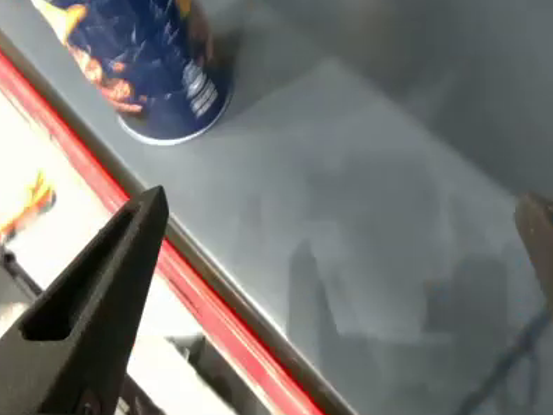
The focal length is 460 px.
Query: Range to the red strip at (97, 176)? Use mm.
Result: Around 262 millimetres.
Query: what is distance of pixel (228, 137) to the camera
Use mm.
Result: The camera is 264 millimetres from pixel (228, 137).
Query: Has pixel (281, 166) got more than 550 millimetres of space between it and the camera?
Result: nope
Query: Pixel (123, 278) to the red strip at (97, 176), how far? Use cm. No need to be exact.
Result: Around 18 centimetres.
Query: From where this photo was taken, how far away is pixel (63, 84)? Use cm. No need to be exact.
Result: 28 centimetres.
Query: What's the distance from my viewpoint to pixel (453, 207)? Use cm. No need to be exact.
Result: The camera is 24 centimetres from pixel (453, 207).
